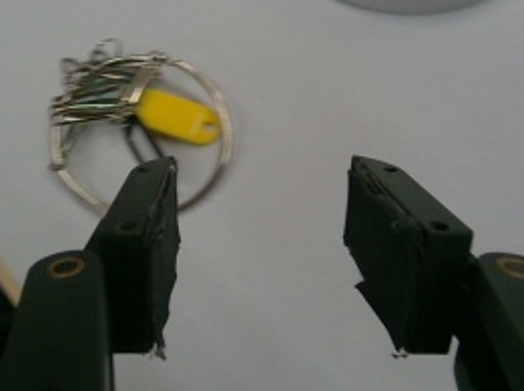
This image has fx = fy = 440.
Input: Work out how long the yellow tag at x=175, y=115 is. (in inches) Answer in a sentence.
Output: It's 1.8 inches long.
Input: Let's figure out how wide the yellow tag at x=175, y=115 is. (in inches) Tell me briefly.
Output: About 0.9 inches.
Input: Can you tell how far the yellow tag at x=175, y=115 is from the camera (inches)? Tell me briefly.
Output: About 8.9 inches from the camera.
